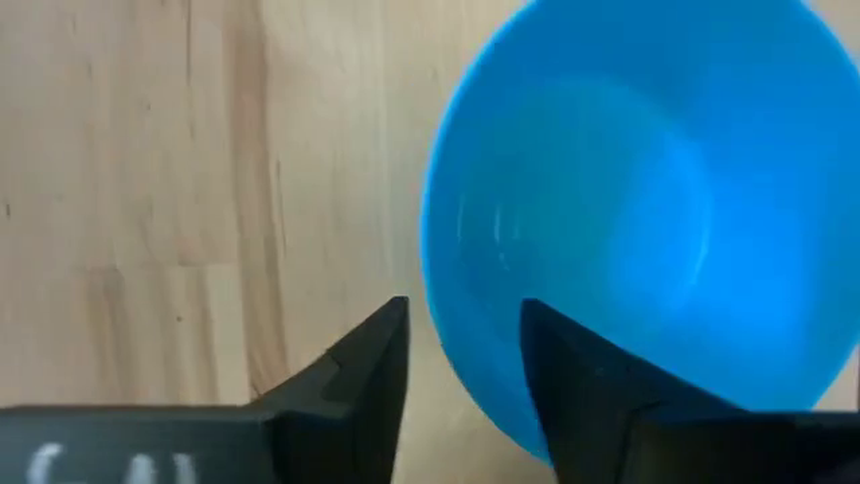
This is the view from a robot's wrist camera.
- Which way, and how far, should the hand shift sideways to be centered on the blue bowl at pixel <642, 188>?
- For the fingers to line up with the blue bowl at pixel <642, 188>, the hand should shift 58 mm to the right.
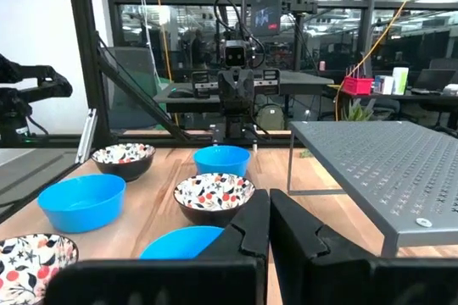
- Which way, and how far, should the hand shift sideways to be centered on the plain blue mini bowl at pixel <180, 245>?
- For the fingers to line up with the plain blue mini bowl at pixel <180, 245>, the hand should shift 86 mm to the left.
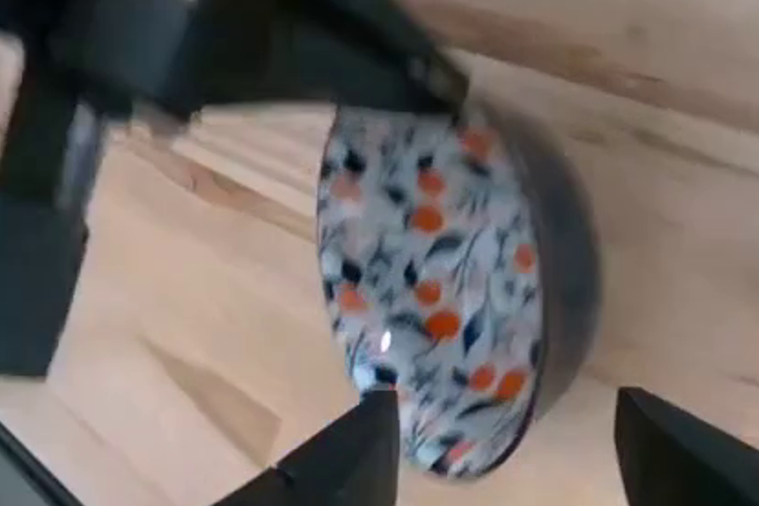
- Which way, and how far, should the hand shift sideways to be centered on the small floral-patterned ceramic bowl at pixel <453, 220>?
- For the fingers to line up with the small floral-patterned ceramic bowl at pixel <453, 220>, the hand should shift 13 mm to the left.
